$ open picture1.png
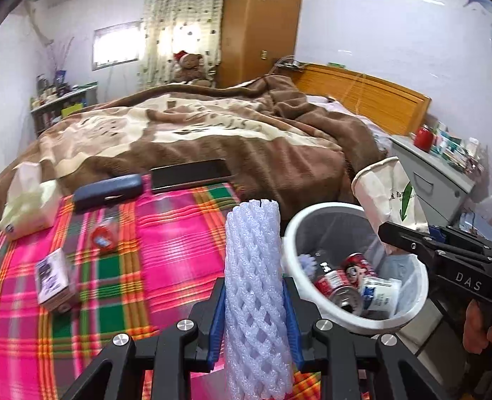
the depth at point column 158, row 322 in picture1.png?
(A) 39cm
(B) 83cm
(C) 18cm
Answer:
(C) 18cm
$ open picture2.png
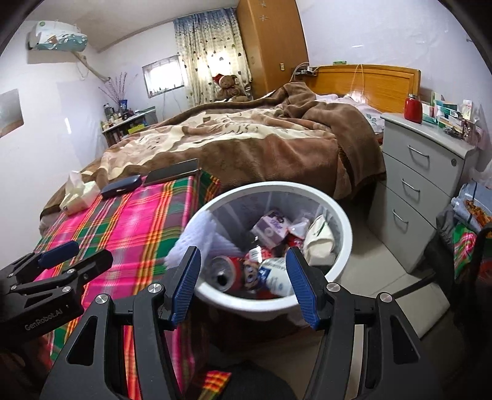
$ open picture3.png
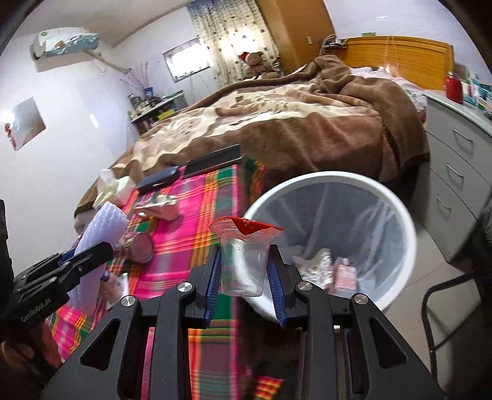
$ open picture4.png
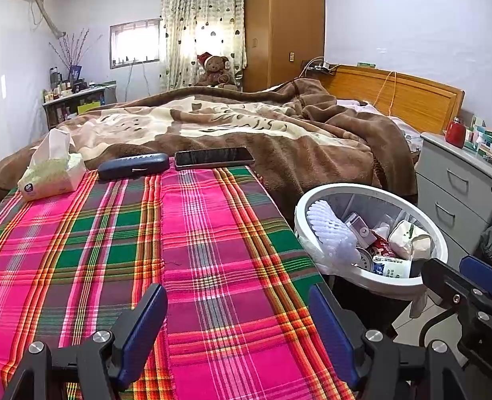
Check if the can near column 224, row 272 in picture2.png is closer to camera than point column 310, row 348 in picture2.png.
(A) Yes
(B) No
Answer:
(A) Yes
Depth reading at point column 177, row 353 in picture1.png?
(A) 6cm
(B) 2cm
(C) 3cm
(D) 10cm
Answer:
(A) 6cm
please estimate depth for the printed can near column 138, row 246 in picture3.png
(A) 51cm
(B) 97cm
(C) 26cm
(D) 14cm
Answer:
(C) 26cm
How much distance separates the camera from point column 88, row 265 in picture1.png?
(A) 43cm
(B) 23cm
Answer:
(B) 23cm
